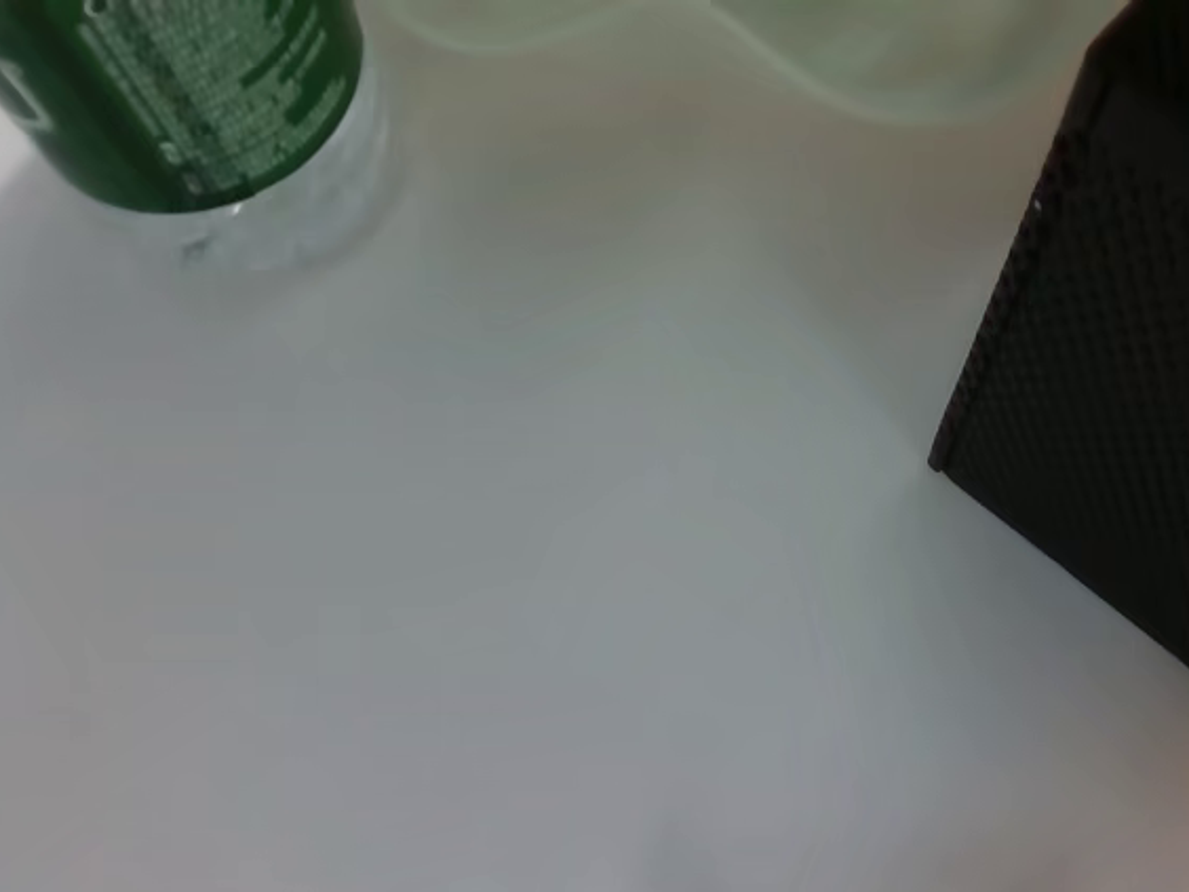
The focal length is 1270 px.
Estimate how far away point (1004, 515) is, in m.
0.21
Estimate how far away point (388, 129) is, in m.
0.25
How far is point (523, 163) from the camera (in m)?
0.24
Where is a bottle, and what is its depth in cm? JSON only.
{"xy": [218, 125], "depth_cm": 19.5}
